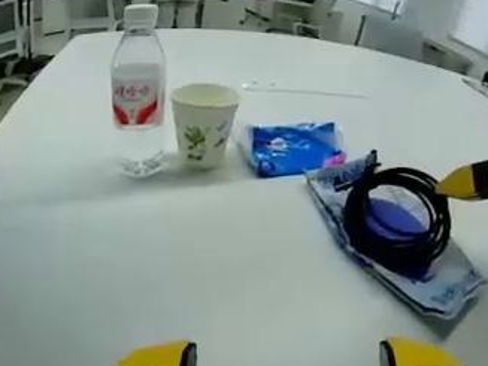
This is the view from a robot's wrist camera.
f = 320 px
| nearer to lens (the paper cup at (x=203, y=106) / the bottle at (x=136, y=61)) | The bottle |
